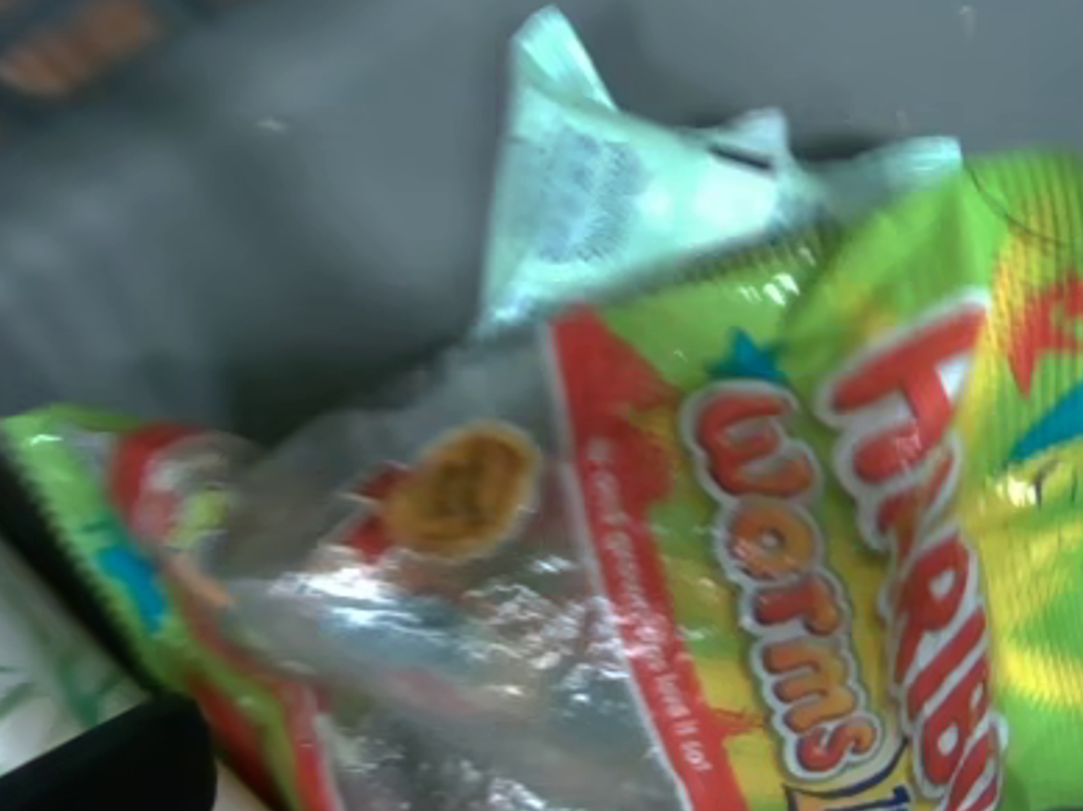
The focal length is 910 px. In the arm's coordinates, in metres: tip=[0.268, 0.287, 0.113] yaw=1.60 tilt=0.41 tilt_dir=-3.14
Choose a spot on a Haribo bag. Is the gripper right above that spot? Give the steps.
Haribo bag: at (677, 589)
Going straight down, the gripper lands at: (669, 651)
Gap right in the picture: about 0.001 m
Gap up in the picture: about 0.009 m
Picture right, in the arm's axes = (cos(yaw), sin(yaw)) = (cos(1.60), sin(1.60)) = (-0.029, 1.000)
Picture up, in the arm's axes = (-sin(yaw), cos(yaw)) = (-1.000, -0.029)
Move = gap right * picture right + gap up * picture up = 0.001 * (-0.029, 1.000) + 0.009 * (-1.000, -0.029) = (-0.009, 0.001) m
Target = tip + move = (0.268, 0.287) + (-0.009, 0.001) = (0.259, 0.288) m
Length of the move = sqrt((-0.009)^2 + 0.001^2) = 0.009 m
Lined up (within 0.02 m)? 0.009 < 0.02, so yes
